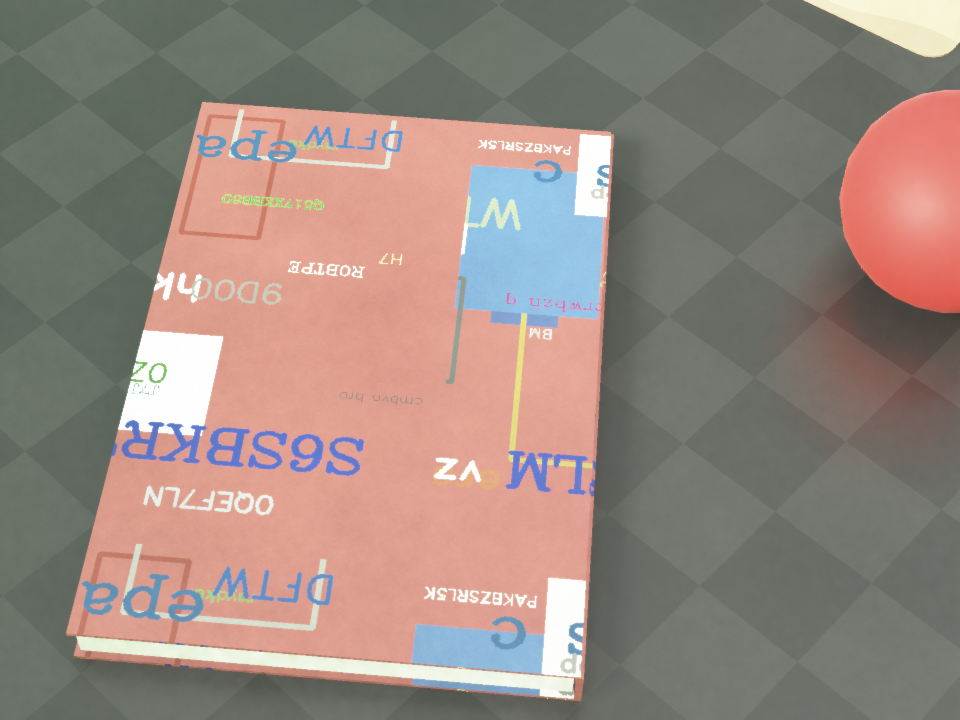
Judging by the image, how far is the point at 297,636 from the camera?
0.473 meters

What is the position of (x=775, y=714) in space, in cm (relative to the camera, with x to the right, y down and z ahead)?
(7.9, 9.5, 47.7)

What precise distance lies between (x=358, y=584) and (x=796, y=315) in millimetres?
171

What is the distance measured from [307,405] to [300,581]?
5.9 centimetres

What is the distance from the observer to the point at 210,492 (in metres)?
0.500

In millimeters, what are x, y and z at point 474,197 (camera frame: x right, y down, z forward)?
(-2, -52, 570)

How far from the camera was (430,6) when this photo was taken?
0.645 meters

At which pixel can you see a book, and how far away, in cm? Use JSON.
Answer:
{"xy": [363, 408], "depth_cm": 51.9}

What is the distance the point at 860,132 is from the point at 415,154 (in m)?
0.154

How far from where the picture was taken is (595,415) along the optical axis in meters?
0.520

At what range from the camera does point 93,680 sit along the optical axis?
479mm

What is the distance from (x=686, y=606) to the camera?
1.628 ft

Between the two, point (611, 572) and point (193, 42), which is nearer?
point (611, 572)

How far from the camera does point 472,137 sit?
587 mm

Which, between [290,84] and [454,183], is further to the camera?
[290,84]

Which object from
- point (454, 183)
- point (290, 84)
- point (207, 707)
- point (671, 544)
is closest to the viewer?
point (207, 707)

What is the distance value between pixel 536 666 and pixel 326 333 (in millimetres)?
127

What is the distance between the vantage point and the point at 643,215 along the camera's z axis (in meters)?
0.585
